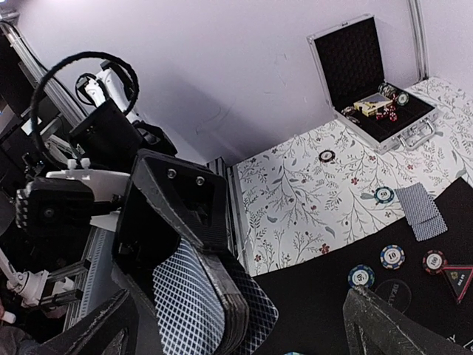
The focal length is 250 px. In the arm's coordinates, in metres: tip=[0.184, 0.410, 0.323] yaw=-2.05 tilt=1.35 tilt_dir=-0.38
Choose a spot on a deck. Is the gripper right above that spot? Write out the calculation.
Deck: at (196, 314)
Going straight down, the gripper lands at: (241, 305)
Gap right in the picture ≈ -0.026 m
Gap up in the picture ≈ 0.001 m
Picture right, in the arm's axes = (cos(yaw), sin(yaw)) = (cos(-2.05), sin(-2.05)) = (-0.461, -0.887)
Picture up, in the arm's axes = (-sin(yaw), cos(yaw)) = (0.887, -0.461)
Move = gap right · picture right + gap up · picture up = -0.026 · (-0.461, -0.887) + 0.001 · (0.887, -0.461) = (0.013, 0.023) m
Target = tip + move = (0.184, 0.410) + (0.013, 0.023) = (0.197, 0.433) m
Length of the move = √(0.013² + 0.023²) = 0.026 m
Lined up (within 0.02 m)? 0.026 ≥ 0.02, so no
